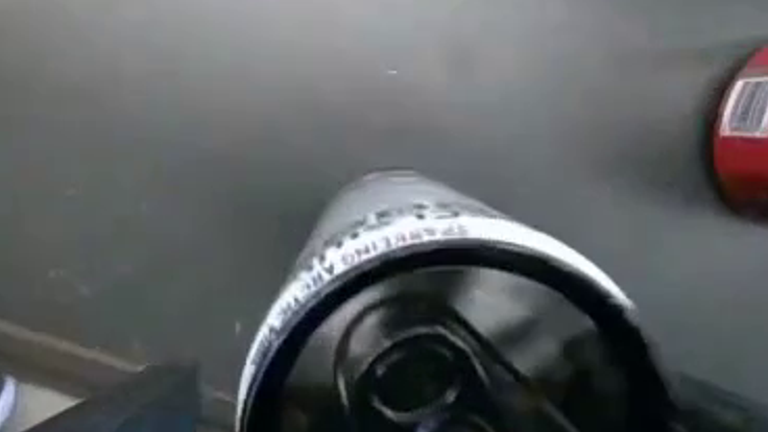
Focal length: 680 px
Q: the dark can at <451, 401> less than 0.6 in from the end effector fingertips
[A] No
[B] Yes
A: A
